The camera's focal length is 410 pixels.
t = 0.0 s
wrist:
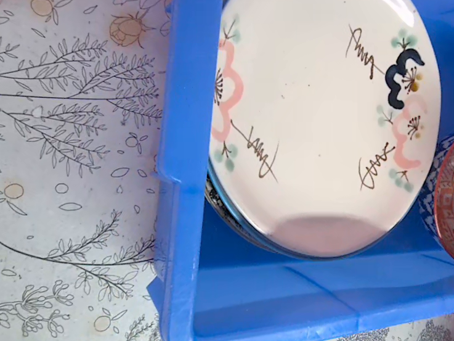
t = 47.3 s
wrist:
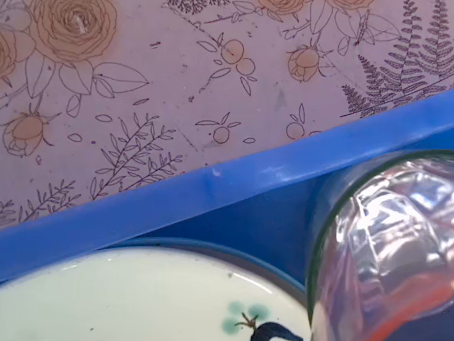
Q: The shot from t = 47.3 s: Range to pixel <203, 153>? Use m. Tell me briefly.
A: Maybe 0.223 m.
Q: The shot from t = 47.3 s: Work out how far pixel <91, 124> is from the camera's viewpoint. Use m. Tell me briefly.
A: The depth is 0.223 m.
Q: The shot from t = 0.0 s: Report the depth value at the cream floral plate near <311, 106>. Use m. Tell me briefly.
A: 0.288 m from the camera.
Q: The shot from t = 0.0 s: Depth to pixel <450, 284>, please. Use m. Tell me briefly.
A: Depth: 0.283 m.
